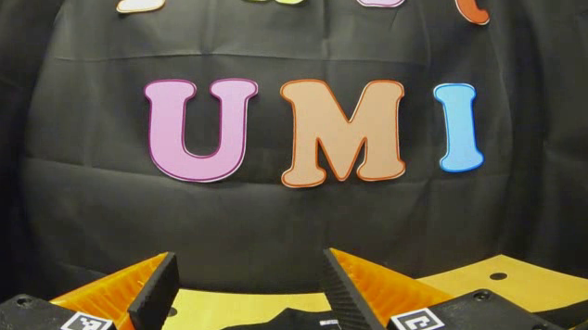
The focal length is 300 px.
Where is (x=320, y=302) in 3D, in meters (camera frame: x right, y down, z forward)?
(0.077, 0.389, 0.653)

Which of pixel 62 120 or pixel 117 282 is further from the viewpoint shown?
pixel 62 120

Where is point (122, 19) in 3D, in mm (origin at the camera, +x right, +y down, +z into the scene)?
(-518, -490, 677)

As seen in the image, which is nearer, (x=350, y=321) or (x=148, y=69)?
(x=350, y=321)

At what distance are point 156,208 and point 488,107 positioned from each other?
993 mm

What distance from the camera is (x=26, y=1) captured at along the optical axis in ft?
1.43

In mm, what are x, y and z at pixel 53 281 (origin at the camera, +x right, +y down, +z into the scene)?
(-715, 479, 628)

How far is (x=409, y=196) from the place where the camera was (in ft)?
2.42

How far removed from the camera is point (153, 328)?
0.316ft

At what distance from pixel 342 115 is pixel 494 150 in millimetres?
510

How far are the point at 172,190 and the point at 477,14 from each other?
115.5 centimetres

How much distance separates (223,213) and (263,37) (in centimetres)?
53.1

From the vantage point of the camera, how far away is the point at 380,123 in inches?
28.41

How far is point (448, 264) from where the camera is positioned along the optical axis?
744 mm

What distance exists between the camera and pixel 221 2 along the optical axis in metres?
0.70

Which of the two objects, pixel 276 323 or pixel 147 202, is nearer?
pixel 276 323

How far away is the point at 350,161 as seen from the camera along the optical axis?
2.362ft

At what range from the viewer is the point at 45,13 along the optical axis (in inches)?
21.83

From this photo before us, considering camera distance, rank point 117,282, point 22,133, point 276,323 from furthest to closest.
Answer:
point 22,133
point 276,323
point 117,282

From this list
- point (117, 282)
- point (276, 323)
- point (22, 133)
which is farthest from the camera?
point (22, 133)

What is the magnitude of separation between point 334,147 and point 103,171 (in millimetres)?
606

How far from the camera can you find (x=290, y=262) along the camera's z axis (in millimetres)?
722

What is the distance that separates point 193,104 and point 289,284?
1.948ft
